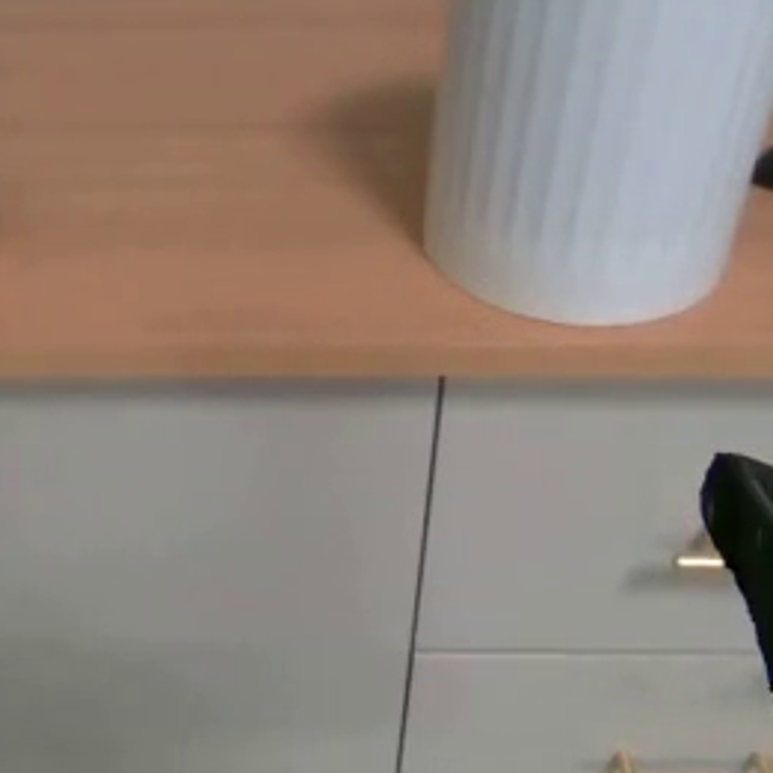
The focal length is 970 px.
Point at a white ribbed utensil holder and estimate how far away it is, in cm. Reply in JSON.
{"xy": [614, 63], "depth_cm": 35.0}
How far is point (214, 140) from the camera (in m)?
0.531
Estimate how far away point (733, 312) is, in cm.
43.0
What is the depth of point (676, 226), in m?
0.405
